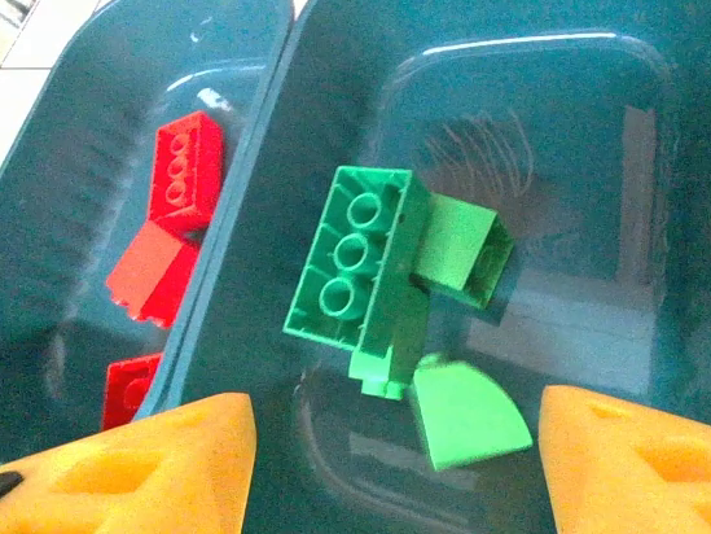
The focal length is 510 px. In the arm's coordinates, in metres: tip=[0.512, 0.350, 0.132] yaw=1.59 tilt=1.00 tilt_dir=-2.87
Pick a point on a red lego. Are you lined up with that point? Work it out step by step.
Red lego: pixel (131, 375)
Where the gripper would land if lowered vertically: (489, 449)
Offset right in the image ≈ -0.159 m
Offset up in the image ≈ 0.038 m
Image right, in the arm's axes = (cos(yaw), sin(yaw)) = (cos(1.59), sin(1.59)) = (-0.019, 1.000)
Image up, in the arm's axes = (-sin(yaw), cos(yaw)) = (-1.000, -0.019)
Move = offset right × image right + offset up × image up = -0.159 × (-0.019, 1.000) + 0.038 × (-1.000, -0.019) = (-0.035, -0.160) m
New position = tip + move = (0.512, 0.350) + (-0.035, -0.160) = (0.477, 0.190) m
Length of the move = √((-0.035)² + (-0.160)²) = 0.164 m
Lined up (within 0.02 m)? 0.164 ≥ 0.02, so no
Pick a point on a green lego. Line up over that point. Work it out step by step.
Green lego: pixel (465, 248)
Where the gripper would land if lowered vertically: (489, 449)
Offset right in the image ≈ 0.000 m
Offset up in the image ≈ 0.066 m
Image right, in the arm's axes = (cos(yaw), sin(yaw)) = (cos(1.59), sin(1.59)) = (-0.019, 1.000)
Image up, in the arm's axes = (-sin(yaw), cos(yaw)) = (-1.000, -0.019)
Move = offset right × image right + offset up × image up = 0.000 × (-0.019, 1.000) + 0.066 × (-1.000, -0.019) = (-0.066, -0.001) m
New position = tip + move = (0.512, 0.350) + (-0.066, -0.001) = (0.446, 0.349) m
Length of the move = √((-0.066)² + (-0.001)²) = 0.066 m
Lined up before moving (within 0.02 m)? 0.066 ≥ 0.02, so no
